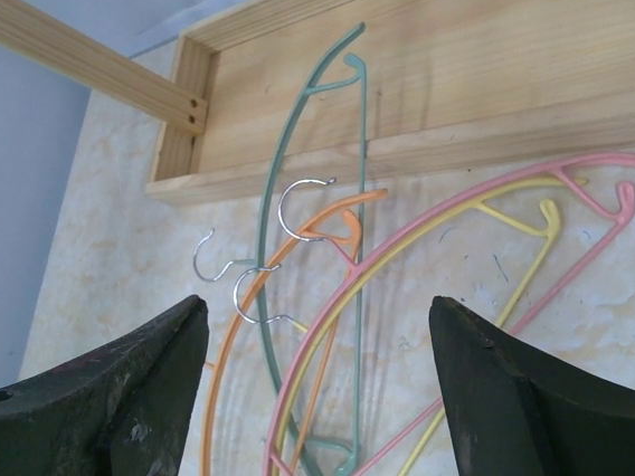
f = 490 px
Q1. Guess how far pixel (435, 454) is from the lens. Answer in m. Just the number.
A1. 0.366

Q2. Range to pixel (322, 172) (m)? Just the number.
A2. 0.460

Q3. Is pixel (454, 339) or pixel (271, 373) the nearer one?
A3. pixel (454, 339)

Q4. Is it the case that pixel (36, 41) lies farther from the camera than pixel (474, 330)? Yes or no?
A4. yes

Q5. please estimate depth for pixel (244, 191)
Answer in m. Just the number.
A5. 0.541

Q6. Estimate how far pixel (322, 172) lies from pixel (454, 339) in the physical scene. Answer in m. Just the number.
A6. 0.352

